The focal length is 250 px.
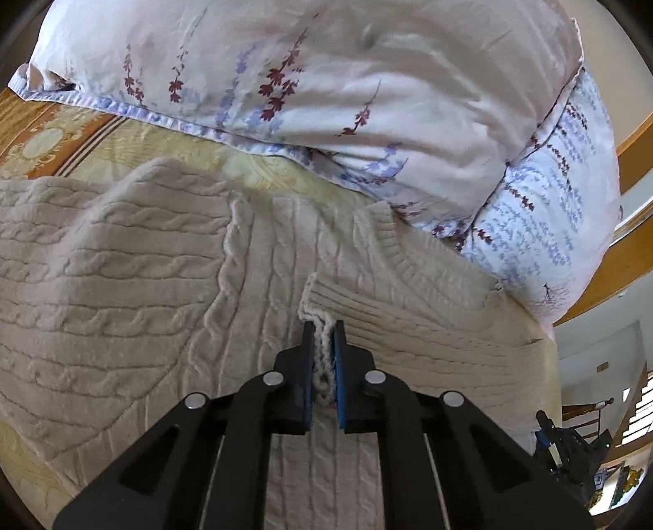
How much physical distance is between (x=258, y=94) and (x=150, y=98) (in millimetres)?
81

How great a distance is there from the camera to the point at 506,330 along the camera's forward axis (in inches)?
9.73

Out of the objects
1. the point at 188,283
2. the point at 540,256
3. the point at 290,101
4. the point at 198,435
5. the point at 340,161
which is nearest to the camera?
the point at 198,435

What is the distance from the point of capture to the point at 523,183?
21.2 centimetres

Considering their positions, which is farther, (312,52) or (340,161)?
(340,161)

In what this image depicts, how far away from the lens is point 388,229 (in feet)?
0.64

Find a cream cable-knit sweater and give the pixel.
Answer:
[160, 278]

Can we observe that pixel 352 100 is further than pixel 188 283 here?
Yes

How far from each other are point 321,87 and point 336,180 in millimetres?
79

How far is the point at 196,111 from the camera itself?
5.14 inches

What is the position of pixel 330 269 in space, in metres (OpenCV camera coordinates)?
(0.002, 0.003, 0.152)

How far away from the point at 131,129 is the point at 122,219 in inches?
4.15

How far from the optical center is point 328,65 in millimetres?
117

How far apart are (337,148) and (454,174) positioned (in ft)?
0.32

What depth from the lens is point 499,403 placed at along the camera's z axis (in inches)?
7.34

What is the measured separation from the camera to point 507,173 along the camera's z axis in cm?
22.4

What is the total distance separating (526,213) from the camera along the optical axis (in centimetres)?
21.5

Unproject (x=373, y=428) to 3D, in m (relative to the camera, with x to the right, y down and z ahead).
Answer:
(0.015, 0.050, 0.065)
